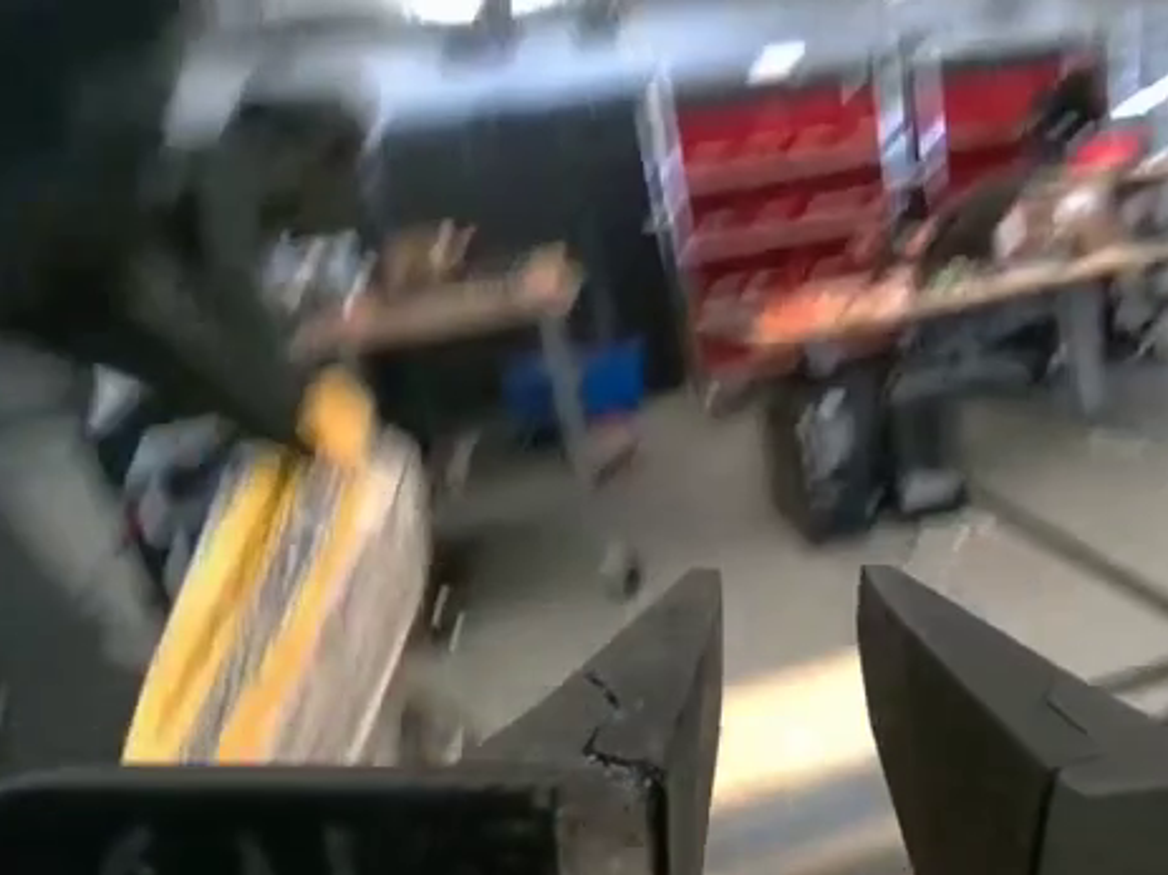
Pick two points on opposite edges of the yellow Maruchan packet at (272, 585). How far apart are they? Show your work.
True size: about 5.5 cm
Endpoints: (195, 556), (405, 635)
Size in pixels = sqrt((405 - 195)^2 + (635 - 556)^2) = 224 px
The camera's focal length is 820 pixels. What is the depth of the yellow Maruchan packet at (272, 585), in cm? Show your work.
Depth = focal length * true size / size in pixels = 820 * 5.5 / 224 = 20.1 cm
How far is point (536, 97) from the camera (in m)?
3.73
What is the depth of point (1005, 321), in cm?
390.7
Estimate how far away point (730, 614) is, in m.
2.35
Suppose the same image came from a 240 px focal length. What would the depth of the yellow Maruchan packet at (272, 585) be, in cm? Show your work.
Depth = focal length * true size / size in pixels = 240 * 5.5 / 224 = 5.9 cm
